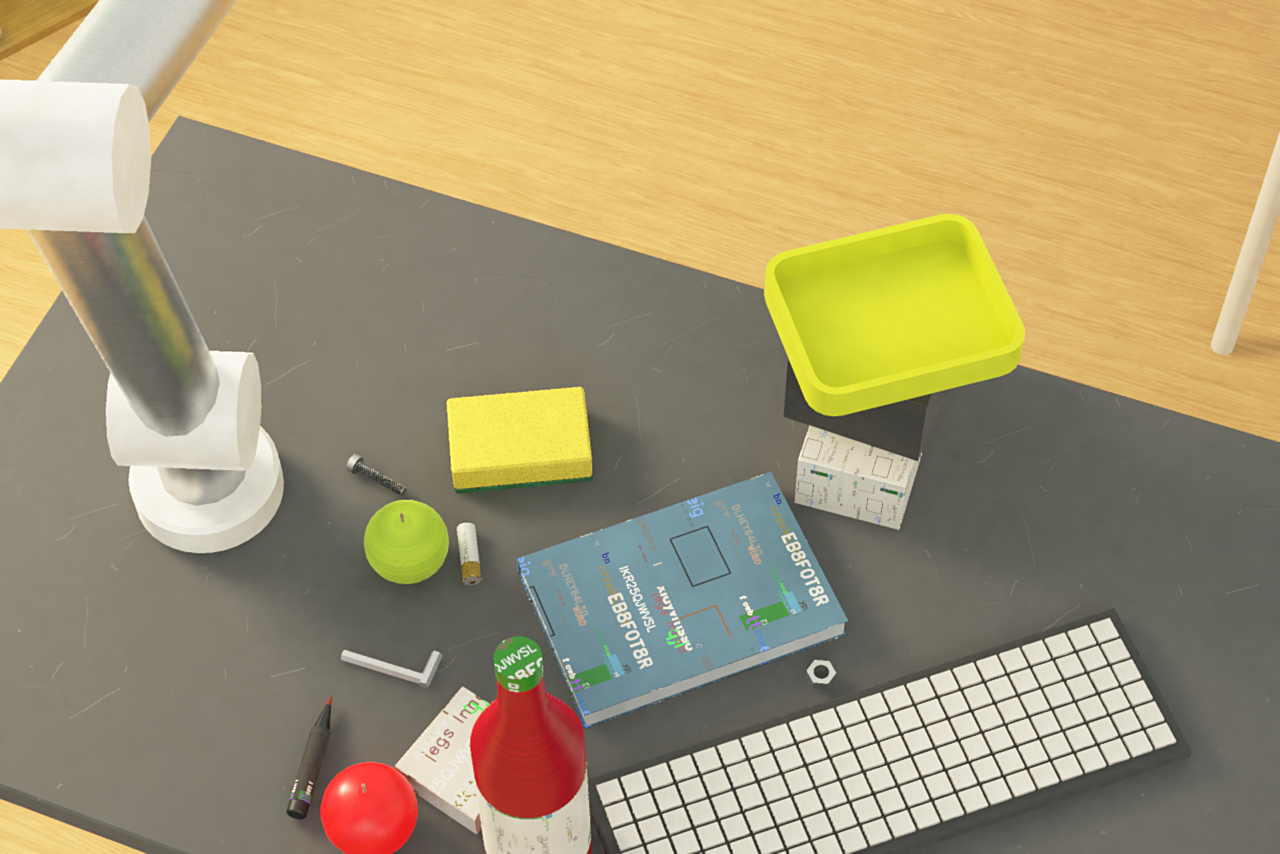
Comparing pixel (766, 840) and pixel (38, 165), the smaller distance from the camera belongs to pixel (38, 165).
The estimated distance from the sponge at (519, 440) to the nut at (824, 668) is 1.0 feet.
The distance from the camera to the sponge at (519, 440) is 6.0 feet.
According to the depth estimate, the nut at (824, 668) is 5.8 feet from the camera.
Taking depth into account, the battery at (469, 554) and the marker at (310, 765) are 0.7 feet apart.
